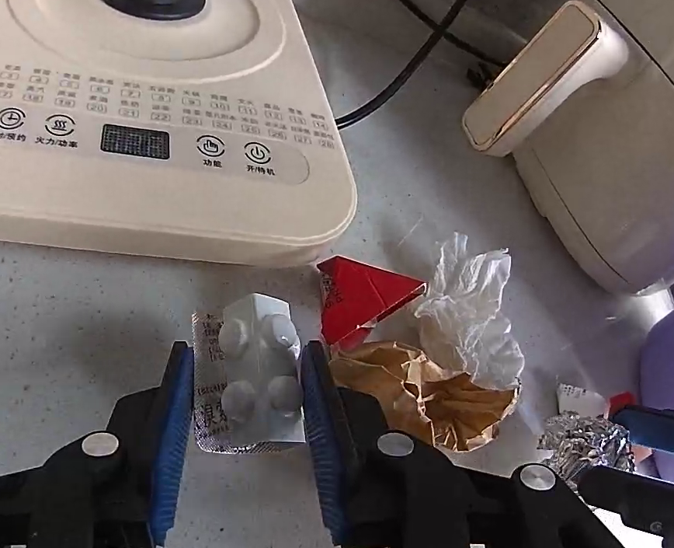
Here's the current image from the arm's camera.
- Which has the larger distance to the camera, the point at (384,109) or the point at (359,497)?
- The point at (384,109).
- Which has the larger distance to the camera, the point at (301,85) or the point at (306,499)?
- The point at (301,85).
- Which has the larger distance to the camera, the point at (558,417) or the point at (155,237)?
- The point at (558,417).
